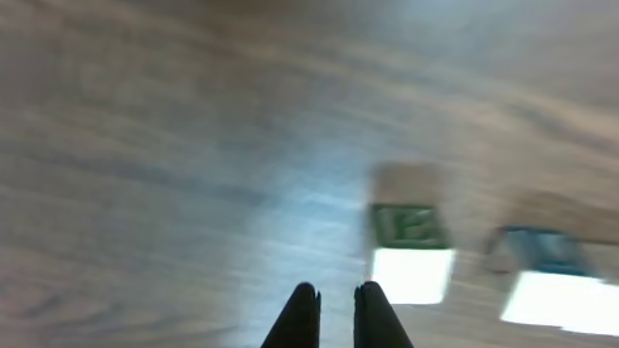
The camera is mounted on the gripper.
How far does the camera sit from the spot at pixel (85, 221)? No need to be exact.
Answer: 20 cm.
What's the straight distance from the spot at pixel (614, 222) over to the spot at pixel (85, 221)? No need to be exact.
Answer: 25 cm.
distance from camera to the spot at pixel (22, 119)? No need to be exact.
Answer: 17 cm.
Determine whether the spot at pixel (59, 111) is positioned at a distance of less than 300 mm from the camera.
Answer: Yes.
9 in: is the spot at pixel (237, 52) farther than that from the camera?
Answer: No.
